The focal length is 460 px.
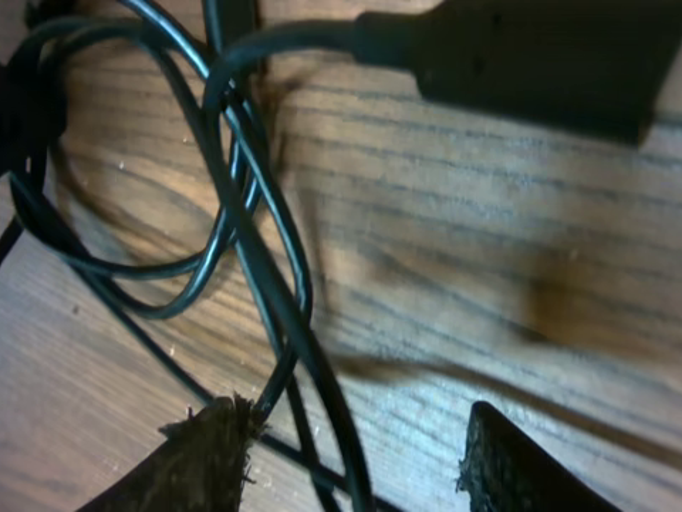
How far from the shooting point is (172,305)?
15.1 centimetres

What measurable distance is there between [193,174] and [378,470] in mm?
105

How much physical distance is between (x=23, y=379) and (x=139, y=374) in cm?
8.0

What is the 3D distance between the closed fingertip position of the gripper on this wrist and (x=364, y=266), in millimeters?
42

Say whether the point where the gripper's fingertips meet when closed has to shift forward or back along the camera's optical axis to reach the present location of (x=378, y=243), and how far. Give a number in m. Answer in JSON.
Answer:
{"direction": "forward", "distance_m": 0.024}

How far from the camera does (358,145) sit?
114 mm

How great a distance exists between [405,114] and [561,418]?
82 mm

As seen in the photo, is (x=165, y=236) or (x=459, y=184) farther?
(x=165, y=236)

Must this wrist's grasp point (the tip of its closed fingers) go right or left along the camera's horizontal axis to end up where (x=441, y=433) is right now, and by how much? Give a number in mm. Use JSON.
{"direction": "right", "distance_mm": 23}

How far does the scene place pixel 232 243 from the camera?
5.50 inches

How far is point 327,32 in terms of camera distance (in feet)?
0.346

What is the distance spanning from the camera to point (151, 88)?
139 mm

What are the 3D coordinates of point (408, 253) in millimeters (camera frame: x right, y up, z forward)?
(17, 1, 116)

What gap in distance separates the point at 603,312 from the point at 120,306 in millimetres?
155

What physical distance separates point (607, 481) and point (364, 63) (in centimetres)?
11.6

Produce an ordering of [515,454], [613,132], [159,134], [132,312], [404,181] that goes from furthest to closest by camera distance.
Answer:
[132,312]
[159,134]
[404,181]
[613,132]
[515,454]

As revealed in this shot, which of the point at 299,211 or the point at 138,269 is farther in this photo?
the point at 138,269

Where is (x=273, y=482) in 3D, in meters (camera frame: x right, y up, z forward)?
(-0.023, -0.078, 0.161)

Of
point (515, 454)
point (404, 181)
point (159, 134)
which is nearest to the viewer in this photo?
point (515, 454)

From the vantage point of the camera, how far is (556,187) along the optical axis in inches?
3.80

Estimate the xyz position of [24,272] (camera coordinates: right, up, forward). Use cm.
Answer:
(-12.9, -0.7, 19.3)

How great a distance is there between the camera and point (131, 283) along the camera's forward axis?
0.543 feet

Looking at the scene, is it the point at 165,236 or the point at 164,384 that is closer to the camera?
the point at 165,236

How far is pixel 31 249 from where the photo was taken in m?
0.187

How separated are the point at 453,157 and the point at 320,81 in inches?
1.51

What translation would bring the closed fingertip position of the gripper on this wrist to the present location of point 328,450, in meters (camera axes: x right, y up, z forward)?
(-0.008, -0.027, 0.050)

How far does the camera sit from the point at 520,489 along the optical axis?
0.064m
